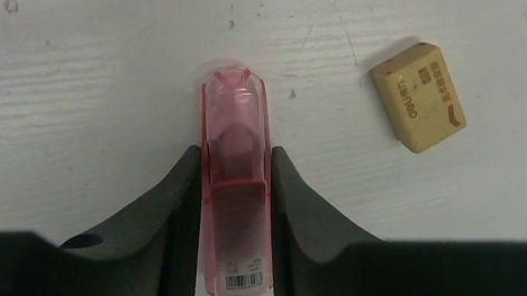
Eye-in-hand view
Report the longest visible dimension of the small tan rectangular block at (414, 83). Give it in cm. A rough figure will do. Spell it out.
three centimetres
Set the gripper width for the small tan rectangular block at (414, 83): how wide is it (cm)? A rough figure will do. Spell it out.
two centimetres
